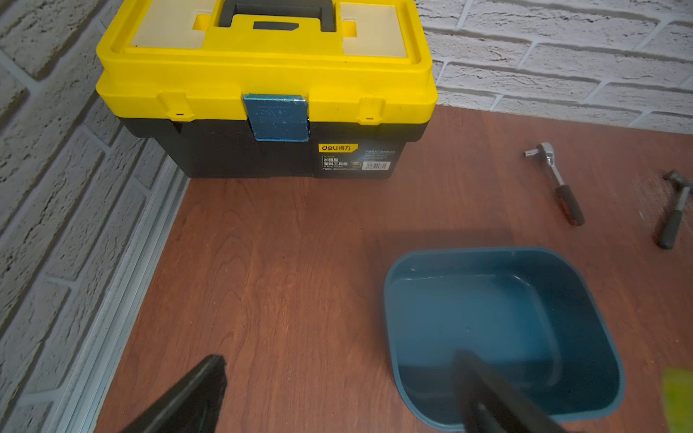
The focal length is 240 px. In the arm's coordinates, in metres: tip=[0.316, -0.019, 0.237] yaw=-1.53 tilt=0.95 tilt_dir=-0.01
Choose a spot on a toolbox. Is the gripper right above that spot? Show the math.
Toolbox: at (265, 87)
Spot straight below the gripper: (329, 357)
Gap right in the picture ≈ -0.075 m
Gap up in the picture ≈ 0.237 m
Picture right, in the arm's axes = (cos(yaw), sin(yaw)) = (cos(-1.53), sin(-1.53)) = (0.041, -0.999)
Picture up, in the arm's axes = (-sin(yaw), cos(yaw)) = (0.999, 0.041)
Move = gap right × picture right + gap up × picture up = -0.075 × (0.041, -0.999) + 0.237 × (0.999, 0.041) = (0.234, 0.085) m
New position = tip + move = (0.316, -0.019) + (0.234, 0.085) = (0.550, 0.066) m
Distance to move = √(0.234² + 0.085²) = 0.249 m
Lined up (within 0.02 m)? 0.249 ≥ 0.02, so no
